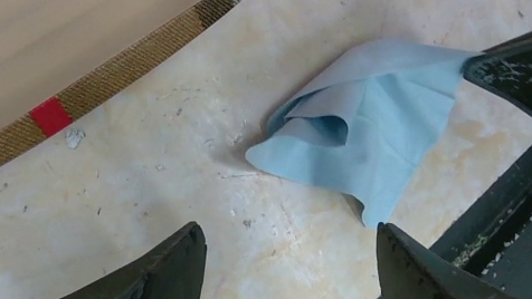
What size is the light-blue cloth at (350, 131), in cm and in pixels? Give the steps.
Physical size ≈ 9.4 cm
Endpoints: (317, 186), (405, 42)
Apparent size = √((405 − 317)² + (186 − 42)²) = 169 px
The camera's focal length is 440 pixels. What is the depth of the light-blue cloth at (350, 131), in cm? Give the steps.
Distance from the camera = focal length × physical size / apparent size = 440 × 9.4 / 169 = 24.5 cm
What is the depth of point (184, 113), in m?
0.21
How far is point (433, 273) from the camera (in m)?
0.10
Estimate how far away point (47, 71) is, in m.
0.18
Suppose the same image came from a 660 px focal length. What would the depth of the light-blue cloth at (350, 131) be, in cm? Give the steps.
Distance from the camera = focal length × physical size / apparent size = 660 × 9.4 / 169 = 36.7 cm
